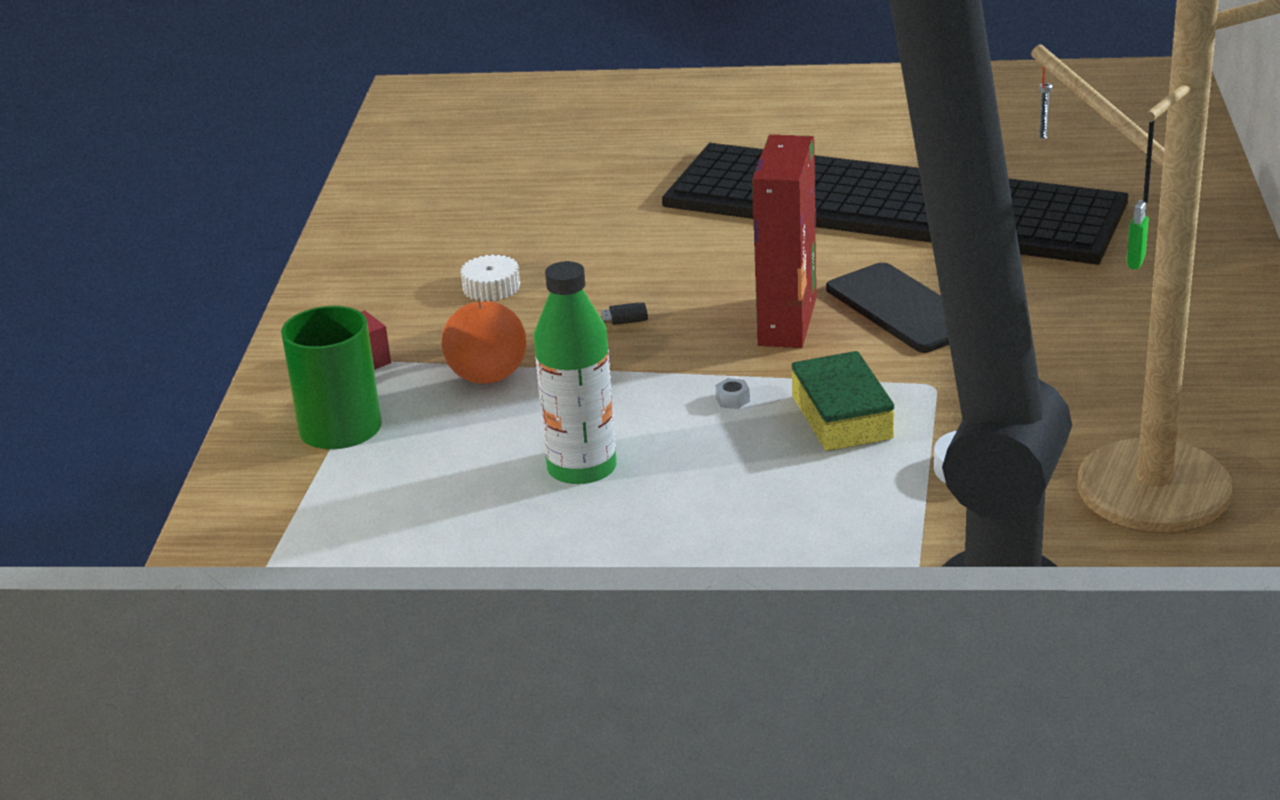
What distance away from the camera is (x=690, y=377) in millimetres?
1758

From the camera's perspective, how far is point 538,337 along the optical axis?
62.05 inches

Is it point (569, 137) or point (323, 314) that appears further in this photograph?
point (569, 137)

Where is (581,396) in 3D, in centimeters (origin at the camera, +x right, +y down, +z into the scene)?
(-4.5, -0.3, 158.6)

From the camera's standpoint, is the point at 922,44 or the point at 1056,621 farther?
the point at 922,44

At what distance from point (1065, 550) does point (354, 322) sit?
23.89 inches

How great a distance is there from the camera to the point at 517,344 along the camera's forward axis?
174.2 centimetres

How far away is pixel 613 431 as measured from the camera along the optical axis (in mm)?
1630

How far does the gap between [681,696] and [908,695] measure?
0.12 meters

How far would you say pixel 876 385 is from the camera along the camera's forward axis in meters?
1.67

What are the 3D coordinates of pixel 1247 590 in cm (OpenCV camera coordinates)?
(31.2, 9.8, 105.2)

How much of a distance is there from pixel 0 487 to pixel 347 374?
152.9 centimetres

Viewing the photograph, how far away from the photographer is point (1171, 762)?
111.7cm

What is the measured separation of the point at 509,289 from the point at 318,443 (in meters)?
0.28

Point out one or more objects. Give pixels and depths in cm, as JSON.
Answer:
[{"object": "phone", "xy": [894, 304], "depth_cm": 182.8}, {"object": "sponge", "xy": [842, 400], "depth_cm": 164.8}]

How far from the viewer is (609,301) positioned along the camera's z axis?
188.0 cm

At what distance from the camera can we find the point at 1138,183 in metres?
2.02

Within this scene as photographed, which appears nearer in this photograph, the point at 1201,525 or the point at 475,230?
the point at 1201,525
